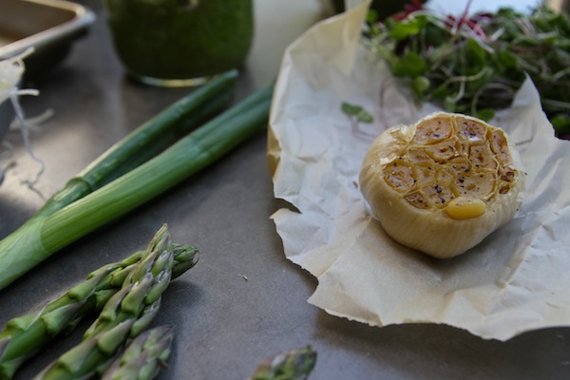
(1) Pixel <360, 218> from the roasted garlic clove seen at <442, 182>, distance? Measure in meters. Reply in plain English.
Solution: About 0.035 metres.
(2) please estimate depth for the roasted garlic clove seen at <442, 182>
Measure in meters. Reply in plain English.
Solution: I'd say 0.307 metres.
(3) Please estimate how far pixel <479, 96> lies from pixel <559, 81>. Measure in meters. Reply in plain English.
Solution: Roughly 0.034 metres in a straight line.
